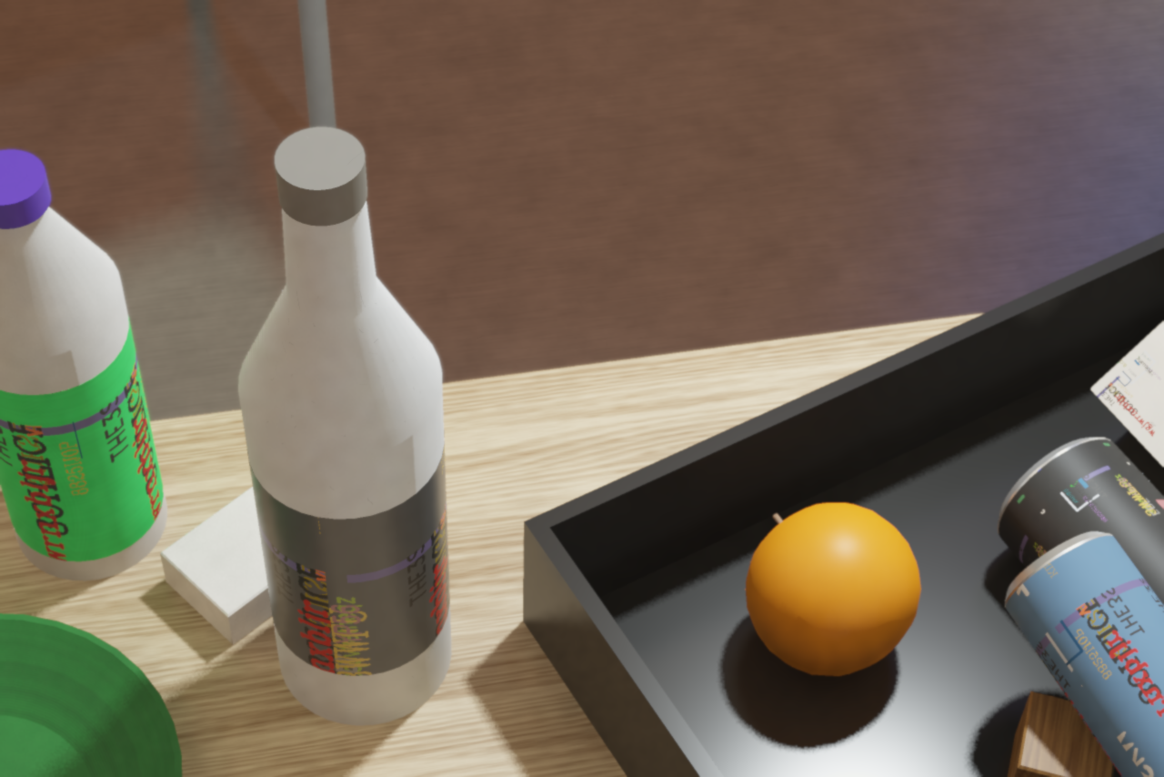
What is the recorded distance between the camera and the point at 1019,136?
7.940ft

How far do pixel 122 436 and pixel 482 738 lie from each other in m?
0.200

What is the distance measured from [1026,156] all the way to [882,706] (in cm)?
157.2

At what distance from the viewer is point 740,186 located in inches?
92.77

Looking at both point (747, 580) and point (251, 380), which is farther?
point (747, 580)

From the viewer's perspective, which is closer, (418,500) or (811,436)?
(418,500)

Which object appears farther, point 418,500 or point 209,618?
point 209,618

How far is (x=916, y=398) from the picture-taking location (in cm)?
98.2

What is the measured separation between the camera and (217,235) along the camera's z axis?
2287 mm

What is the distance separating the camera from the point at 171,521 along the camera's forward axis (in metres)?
0.981

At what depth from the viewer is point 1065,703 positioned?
88.4 centimetres

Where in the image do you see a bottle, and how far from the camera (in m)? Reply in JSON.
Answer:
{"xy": [69, 394], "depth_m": 0.863}

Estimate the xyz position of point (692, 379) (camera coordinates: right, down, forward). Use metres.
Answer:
(0.054, -0.004, 1.044)

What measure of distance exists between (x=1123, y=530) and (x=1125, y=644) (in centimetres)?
8.1

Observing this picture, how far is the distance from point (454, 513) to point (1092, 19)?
1.775m

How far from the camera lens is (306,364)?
2.480 feet

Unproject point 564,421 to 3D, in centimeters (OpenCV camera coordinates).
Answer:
(-0.9, 1.6, 102.5)

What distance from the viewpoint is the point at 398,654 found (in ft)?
2.888
